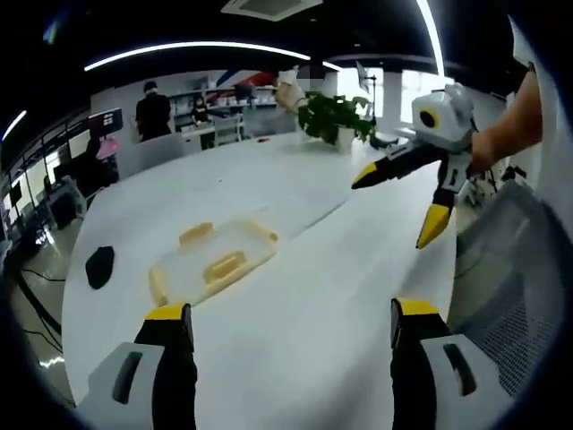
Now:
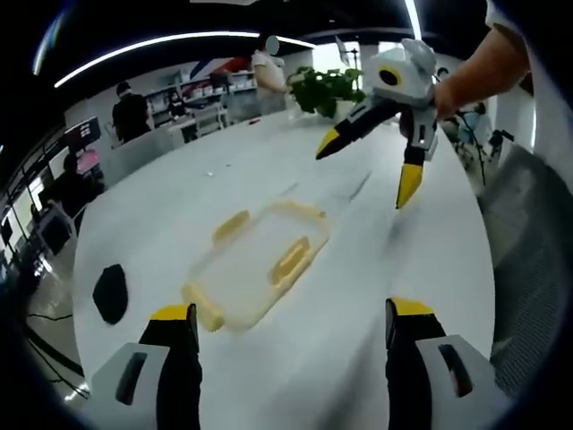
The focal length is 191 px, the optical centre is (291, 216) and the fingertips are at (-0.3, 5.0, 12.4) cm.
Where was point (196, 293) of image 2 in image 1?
[155, 278]
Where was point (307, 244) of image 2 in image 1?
[243, 257]
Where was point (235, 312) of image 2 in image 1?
[177, 297]
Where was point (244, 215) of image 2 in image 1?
[208, 226]
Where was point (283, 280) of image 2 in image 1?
[215, 282]
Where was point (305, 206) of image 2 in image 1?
[262, 227]
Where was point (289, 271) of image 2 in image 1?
[223, 276]
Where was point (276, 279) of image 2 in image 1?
[208, 280]
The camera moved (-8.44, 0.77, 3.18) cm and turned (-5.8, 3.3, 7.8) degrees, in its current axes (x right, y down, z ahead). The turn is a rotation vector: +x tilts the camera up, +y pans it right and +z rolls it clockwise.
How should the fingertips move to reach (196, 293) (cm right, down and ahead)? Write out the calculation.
Match in image 1: (155, 278)
Lens distortion: too large to triangulate
Depth by eye ≈ 17.4 cm
Right of the camera ≈ -10.2 cm
Down from the camera ≈ 8.3 cm
Offset = (right, down, depth) - fingertips = (-10.2, 8.3, 17.4) - (-0.3, 5.0, 12.4) = (-9.9, 3.3, 5.0) cm
Between the fingers? no
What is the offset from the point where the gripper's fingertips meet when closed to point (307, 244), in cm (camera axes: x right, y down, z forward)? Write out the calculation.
Match in image 1: (243, 257)
Lens distortion: small
With the camera's turn undone = (243, 257) rotated by (5.8, -3.3, -7.8) degrees = (237, 244)
Parallax in x = 237 - 307 = -70 px
Pixels from centre = 237 - 291 = -54 px
Depth = (focal length · move right - pixels from centre · move ahead) / parallax = (191 · (-8.44) - (-54) · 3.18) / (-70) = (-1612.04 - (-171.72)) / (-70) = -1440.32 / (-70) = 20.6 cm
Right of the camera = (x - centre x) · depth / focal length = (307 - 291) · 20.6 / 191 = 1.7 cm
Down from the camera = (y - centre y) · depth / focal length = (244 - 216) · 20.6 / 191 = 3.0 cm
Offset = (right, down, depth) - fingertips = (1.7, 3.0, 20.6) - (-0.3, 5.0, 12.4) = (2.0, -2.0, 8.2) cm
Between the fingers? no
